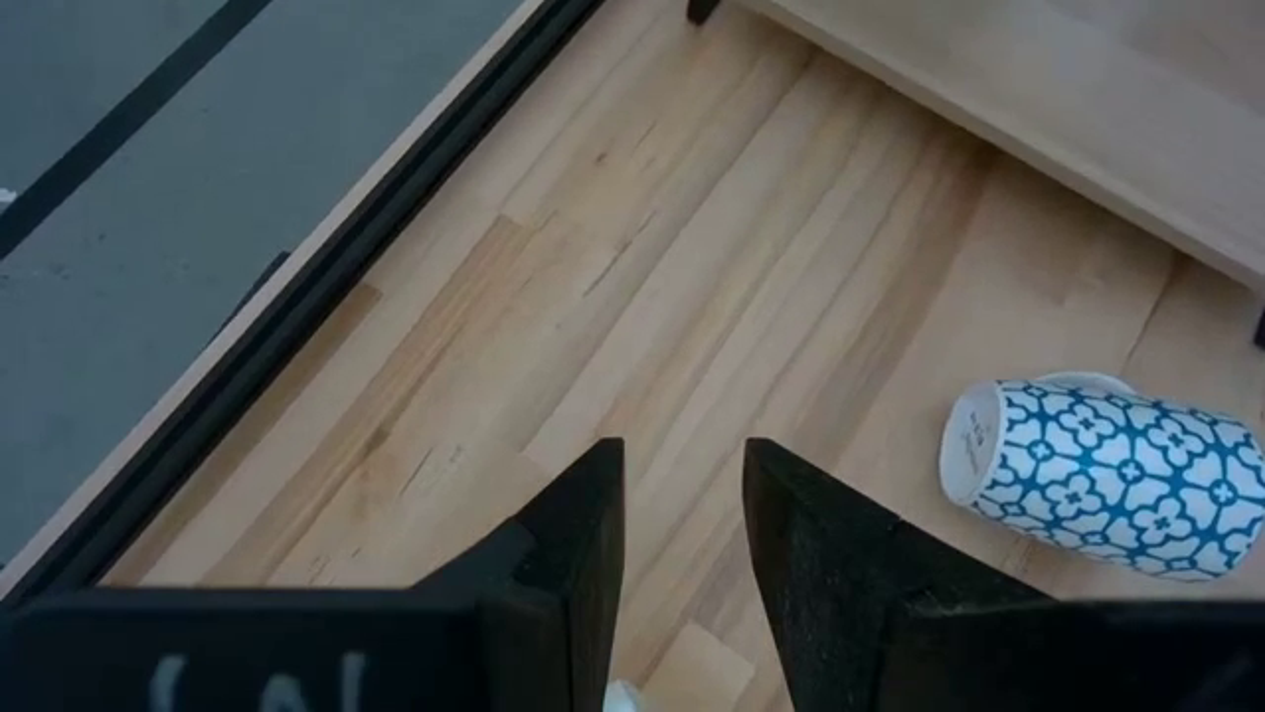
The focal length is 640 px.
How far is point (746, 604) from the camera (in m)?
0.327
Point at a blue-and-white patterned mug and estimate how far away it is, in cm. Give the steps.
Location: (1117, 473)
Edges: (1079, 551), (1132, 391)
Apparent span = √((1132 − 1079)² + (551 − 391)²) = 169 px
Physical span ≈ 7.8 cm
Distance from the camera = focal length × physical span ÷ apparent span = 640 × 7.8 ÷ 169 = 29.5 cm
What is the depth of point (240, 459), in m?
0.333
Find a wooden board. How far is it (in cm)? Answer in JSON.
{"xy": [1109, 88], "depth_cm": 35.9}
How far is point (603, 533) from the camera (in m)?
0.076
